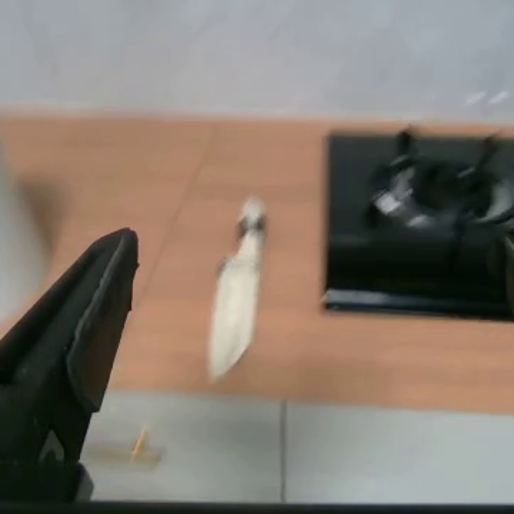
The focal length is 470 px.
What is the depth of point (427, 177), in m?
0.599
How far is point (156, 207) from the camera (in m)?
0.573
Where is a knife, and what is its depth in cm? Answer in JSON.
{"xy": [237, 279], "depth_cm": 46.2}
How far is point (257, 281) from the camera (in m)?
0.470
